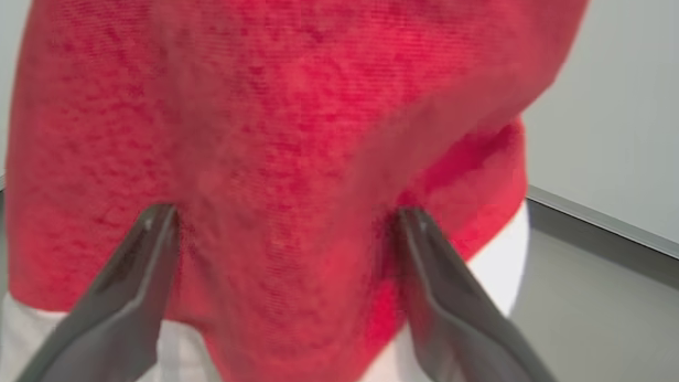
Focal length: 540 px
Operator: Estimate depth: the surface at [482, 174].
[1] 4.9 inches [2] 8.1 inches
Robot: 1
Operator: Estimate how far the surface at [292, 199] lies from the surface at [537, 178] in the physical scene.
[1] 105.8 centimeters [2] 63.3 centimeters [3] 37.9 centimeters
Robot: 2
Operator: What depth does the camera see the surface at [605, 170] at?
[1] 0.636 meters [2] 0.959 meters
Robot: 1
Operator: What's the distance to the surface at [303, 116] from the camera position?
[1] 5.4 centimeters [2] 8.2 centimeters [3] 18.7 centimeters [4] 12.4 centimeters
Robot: 2
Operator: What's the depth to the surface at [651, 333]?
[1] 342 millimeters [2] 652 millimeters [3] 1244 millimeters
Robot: 2
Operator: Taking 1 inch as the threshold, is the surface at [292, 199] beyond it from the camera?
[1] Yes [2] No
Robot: 1
